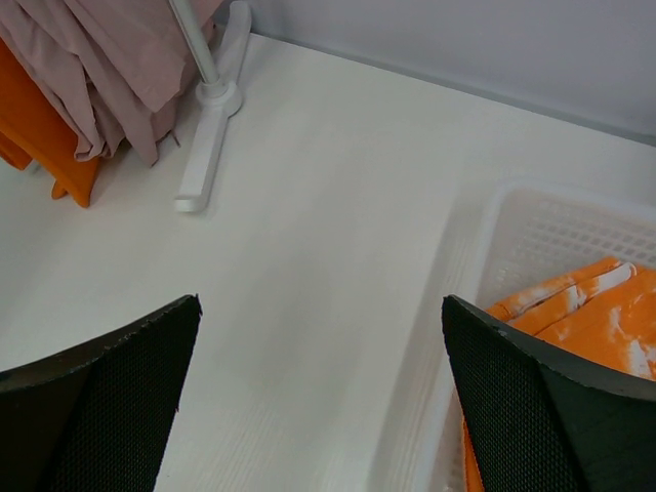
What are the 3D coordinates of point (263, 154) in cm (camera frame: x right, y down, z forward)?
(-8.3, -12.4, 52.1)

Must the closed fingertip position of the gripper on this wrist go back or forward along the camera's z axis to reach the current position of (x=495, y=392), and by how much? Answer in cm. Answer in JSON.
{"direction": "back", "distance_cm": 4.5}

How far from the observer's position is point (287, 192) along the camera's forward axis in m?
0.49

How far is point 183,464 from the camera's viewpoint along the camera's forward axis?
1.212 feet

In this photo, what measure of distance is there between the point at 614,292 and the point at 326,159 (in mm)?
342

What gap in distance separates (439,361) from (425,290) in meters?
0.08

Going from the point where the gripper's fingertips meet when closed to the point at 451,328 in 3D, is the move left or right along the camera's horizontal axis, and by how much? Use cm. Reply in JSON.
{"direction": "right", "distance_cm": 4.7}

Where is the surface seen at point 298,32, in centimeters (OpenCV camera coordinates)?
(-4.5, -33.7, 61.9)

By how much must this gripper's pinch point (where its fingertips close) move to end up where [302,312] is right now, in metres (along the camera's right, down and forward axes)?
(-0.023, 0.047, 0.280)

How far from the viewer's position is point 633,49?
1.497 feet

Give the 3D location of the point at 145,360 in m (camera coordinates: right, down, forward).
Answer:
(-0.049, 0.029, 0.106)

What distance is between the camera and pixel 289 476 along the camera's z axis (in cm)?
36.3

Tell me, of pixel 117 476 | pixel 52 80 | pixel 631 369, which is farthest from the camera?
pixel 52 80

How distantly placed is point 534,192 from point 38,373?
0.38m

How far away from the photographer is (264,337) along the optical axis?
16.48 inches

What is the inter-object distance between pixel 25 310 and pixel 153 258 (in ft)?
0.48

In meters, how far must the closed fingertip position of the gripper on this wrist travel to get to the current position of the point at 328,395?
0.27

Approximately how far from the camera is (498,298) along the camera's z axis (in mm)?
425

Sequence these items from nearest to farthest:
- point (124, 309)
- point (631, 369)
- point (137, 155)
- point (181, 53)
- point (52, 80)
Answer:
point (631, 369) → point (52, 80) → point (124, 309) → point (181, 53) → point (137, 155)

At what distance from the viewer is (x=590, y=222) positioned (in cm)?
36.8

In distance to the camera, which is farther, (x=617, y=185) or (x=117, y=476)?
(x=617, y=185)

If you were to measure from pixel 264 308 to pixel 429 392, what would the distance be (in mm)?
189

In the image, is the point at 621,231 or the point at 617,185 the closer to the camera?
the point at 621,231

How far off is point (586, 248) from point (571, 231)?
2.8 cm

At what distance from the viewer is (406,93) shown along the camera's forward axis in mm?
561

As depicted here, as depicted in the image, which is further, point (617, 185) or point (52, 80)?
point (617, 185)

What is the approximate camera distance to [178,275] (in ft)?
1.48
